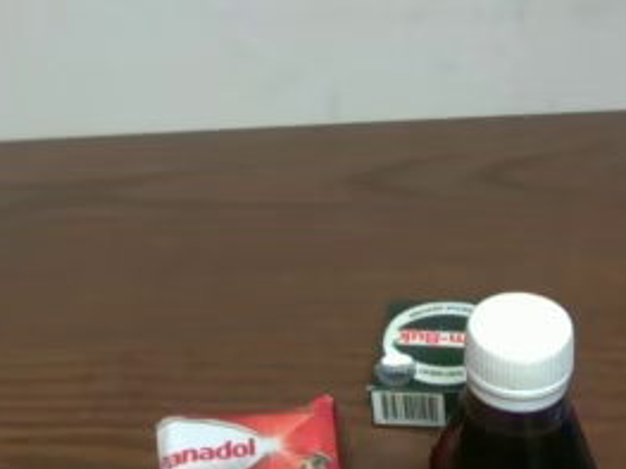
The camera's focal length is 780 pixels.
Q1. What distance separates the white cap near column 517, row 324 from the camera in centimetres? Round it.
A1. 21 cm

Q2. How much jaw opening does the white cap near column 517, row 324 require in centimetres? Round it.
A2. 3 cm

